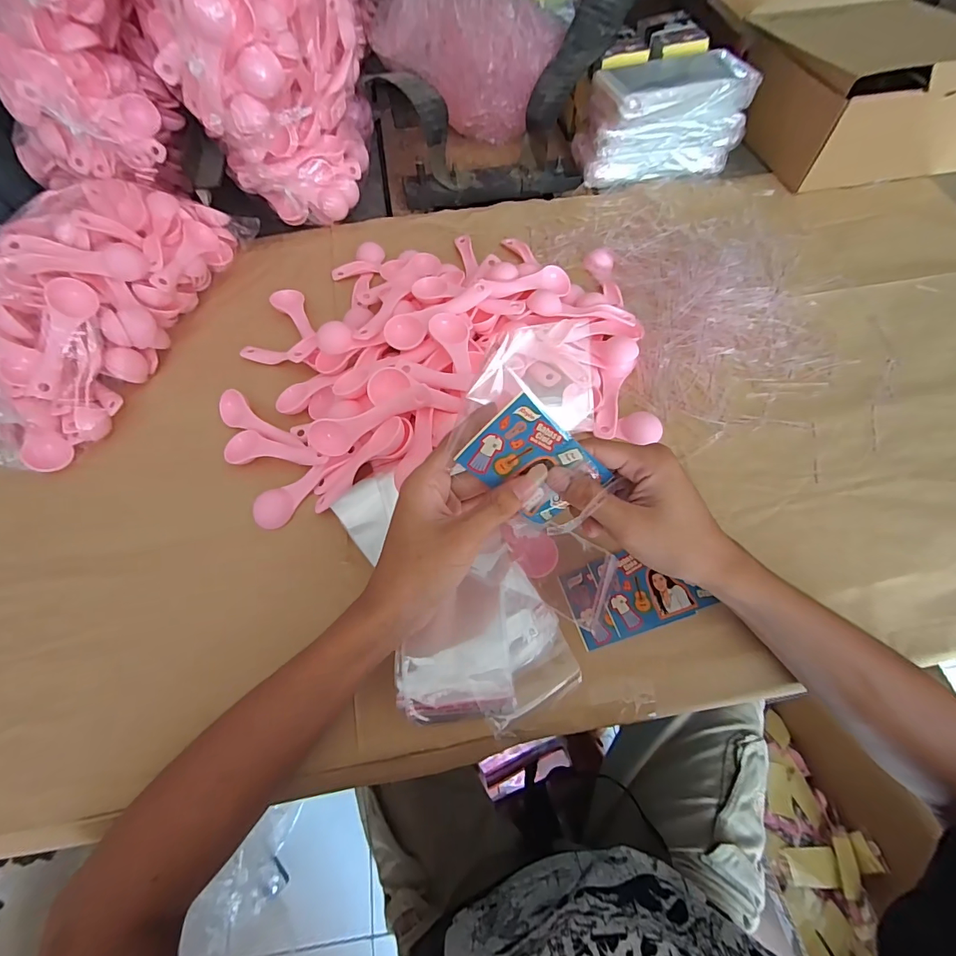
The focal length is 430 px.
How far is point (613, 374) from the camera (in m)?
0.40
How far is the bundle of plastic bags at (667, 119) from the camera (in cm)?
56.5
